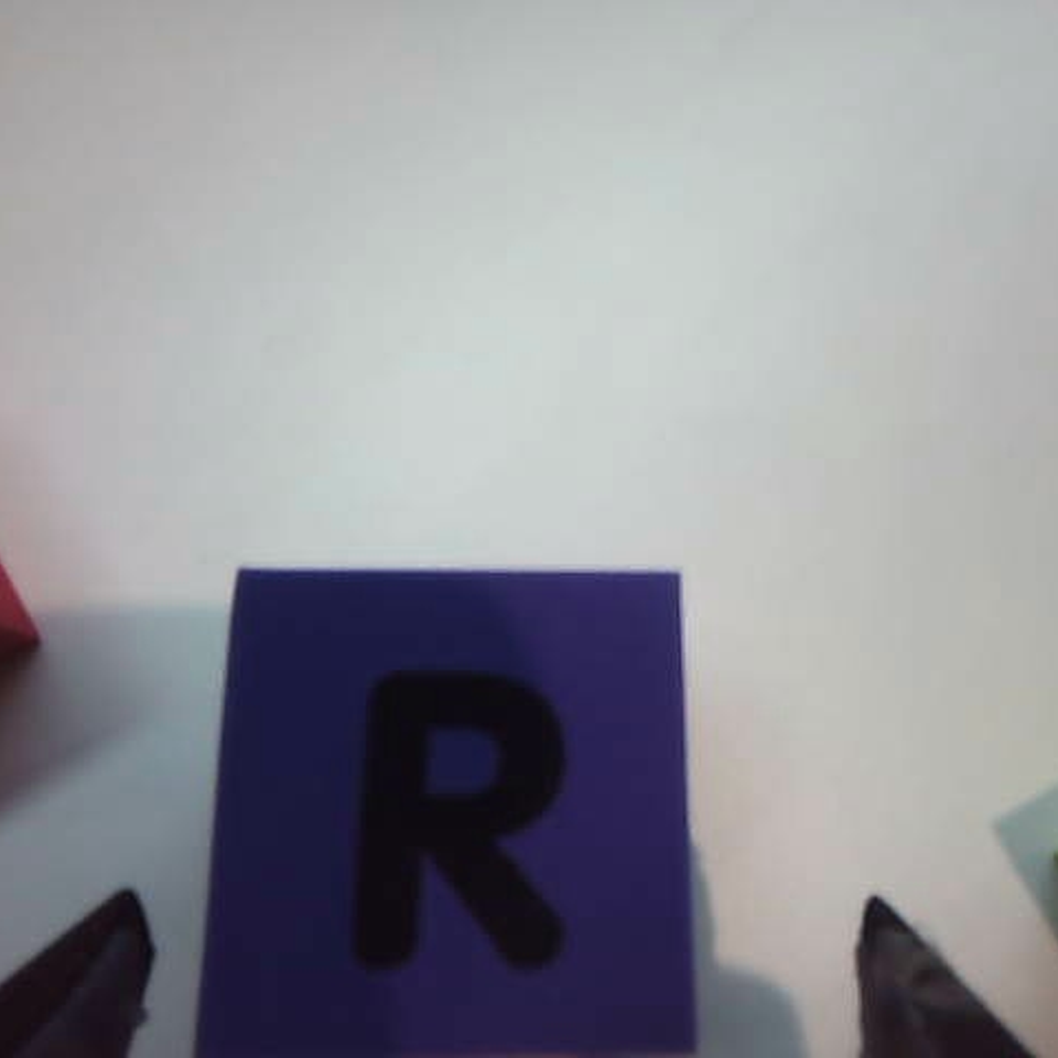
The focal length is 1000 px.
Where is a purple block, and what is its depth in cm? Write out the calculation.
Location: (309, 975)
Edge pixels: (217, 814), (686, 814)
Span in pixels = 686 - 217 = 469 px
Actual span ≈ 5.0 cm
Depth = focal length × actual span / span in pixels = 1000 × 5.0 / 469 = 10.7 cm
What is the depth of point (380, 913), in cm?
10.4
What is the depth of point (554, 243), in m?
0.180
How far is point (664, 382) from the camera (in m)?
0.174
